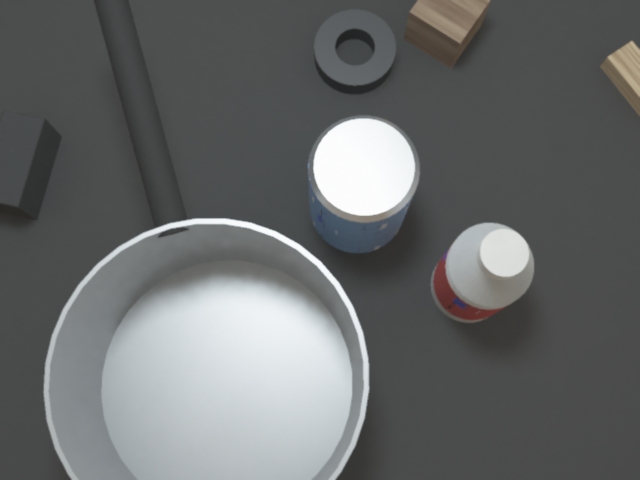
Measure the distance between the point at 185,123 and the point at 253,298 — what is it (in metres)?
0.154

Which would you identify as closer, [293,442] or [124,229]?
[293,442]

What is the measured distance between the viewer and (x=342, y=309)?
1.766 ft

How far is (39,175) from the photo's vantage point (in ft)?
2.049

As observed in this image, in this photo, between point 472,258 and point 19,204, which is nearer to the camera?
point 472,258

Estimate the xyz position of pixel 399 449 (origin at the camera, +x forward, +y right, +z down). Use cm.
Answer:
(60.2, 5.9, 15.5)

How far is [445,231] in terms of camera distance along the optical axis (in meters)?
0.637

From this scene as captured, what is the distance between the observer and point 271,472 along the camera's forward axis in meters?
0.594

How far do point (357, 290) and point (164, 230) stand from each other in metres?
0.173

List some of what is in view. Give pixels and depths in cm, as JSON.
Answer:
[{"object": "pot", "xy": [200, 336], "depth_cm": 61.6}]

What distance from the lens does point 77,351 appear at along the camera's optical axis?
1.795 ft

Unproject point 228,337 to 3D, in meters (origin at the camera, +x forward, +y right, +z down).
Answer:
(0.615, -0.069, 0.074)

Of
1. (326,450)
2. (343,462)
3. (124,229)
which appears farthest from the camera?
(124,229)

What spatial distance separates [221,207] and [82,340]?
15.4cm

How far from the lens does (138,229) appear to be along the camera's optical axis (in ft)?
2.092

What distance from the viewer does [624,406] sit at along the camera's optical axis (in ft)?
1.995

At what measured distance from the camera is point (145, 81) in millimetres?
527

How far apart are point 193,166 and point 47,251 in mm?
131
